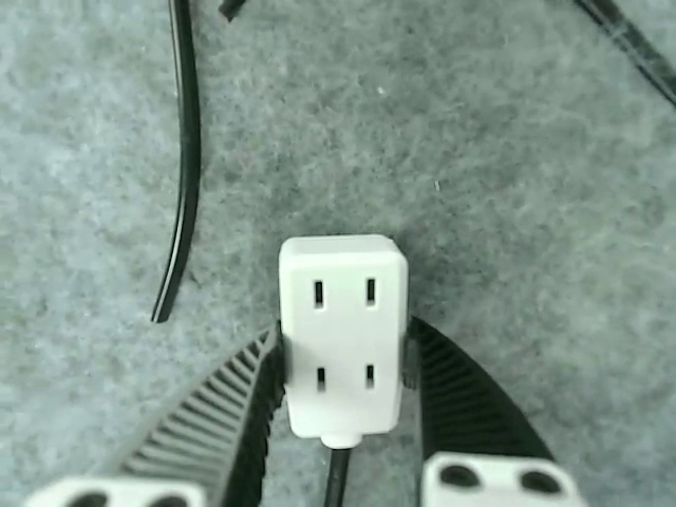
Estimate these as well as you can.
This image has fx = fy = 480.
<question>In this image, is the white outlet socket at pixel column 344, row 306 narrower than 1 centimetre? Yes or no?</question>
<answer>no</answer>
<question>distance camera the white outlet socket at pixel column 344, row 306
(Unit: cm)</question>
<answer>About 10.4 centimetres.</answer>
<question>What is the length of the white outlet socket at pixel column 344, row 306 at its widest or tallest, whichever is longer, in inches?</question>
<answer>It comes to about 2.0 inches.</answer>
